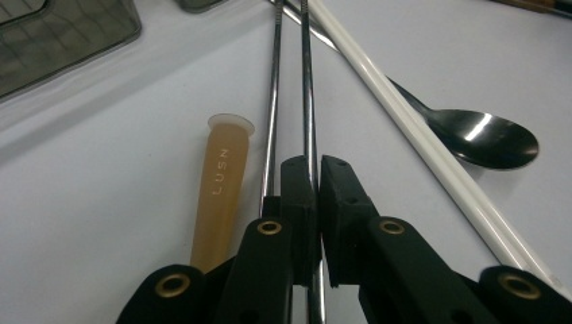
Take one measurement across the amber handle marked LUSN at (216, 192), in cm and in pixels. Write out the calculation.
Actual size ≈ 1.6 cm
Edges: (200, 190), (239, 196)
Size in the image = √((239 − 200)² + (196 − 190)²) = 39 px
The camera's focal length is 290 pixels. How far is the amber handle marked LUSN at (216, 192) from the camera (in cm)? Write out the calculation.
Depth = focal length × actual size ÷ size in the image = 290 × 1.6 ÷ 39 = 11.9 cm
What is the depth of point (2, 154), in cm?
12.8
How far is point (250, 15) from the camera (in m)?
0.184
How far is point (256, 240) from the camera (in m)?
0.065
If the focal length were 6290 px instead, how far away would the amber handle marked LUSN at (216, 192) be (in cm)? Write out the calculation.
Depth = focal length × actual size ÷ size in the image = 6290 × 1.6 ÷ 39 = 258.1 cm
